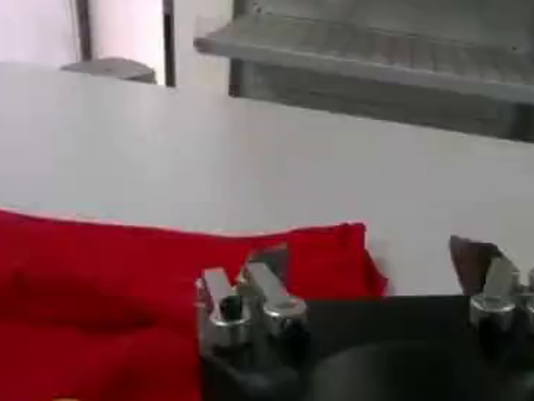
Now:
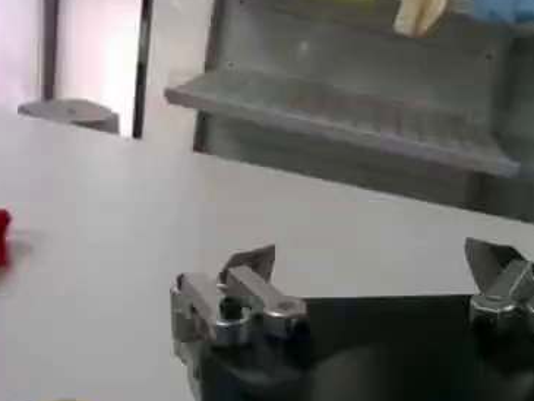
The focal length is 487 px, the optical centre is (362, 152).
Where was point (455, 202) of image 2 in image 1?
[498, 138]
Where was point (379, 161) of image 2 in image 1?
[417, 100]
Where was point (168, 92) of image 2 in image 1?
[198, 42]
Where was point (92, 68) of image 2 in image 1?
[124, 24]
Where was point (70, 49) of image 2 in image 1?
[102, 6]
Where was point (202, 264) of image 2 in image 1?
[234, 208]
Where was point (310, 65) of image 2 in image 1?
[340, 3]
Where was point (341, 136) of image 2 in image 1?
[376, 75]
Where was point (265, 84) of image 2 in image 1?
[295, 27]
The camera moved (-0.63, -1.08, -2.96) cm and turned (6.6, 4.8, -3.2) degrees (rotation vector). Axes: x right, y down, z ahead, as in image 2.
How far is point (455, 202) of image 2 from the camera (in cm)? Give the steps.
Same point in image 1: (498, 138)
Lens distortion: small
Without the rotation = (498, 138) rotated by (-6.6, -4.8, 3.2) degrees = (454, 200)
Disparity in y = 200 - 202 = -2 px, too small to triangulate
Depth by eye ≈ 158.7 cm
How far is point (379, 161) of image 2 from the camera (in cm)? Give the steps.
Same point in image 1: (417, 100)
Lens distortion: small
Without the rotation = (417, 100) rotated by (-6.6, -4.8, 3.2) degrees = (377, 158)
Disparity in y = 158 - 161 = -3 px, too small to triangulate
Depth by eye ≈ 156.3 cm
